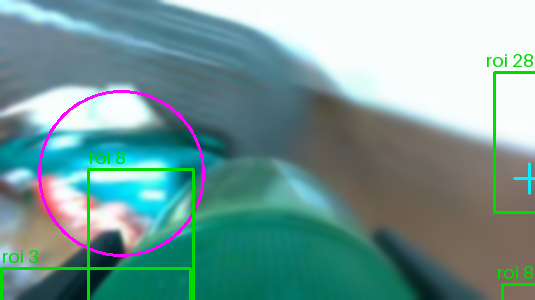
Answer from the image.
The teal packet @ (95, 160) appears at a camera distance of 31.1 cm.
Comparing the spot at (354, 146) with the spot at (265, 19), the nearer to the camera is the spot at (265, 19).
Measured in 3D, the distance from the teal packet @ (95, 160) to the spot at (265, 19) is 31.4 cm.
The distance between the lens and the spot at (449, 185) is 53.1 cm.
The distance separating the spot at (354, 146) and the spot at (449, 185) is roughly 17.0 cm.
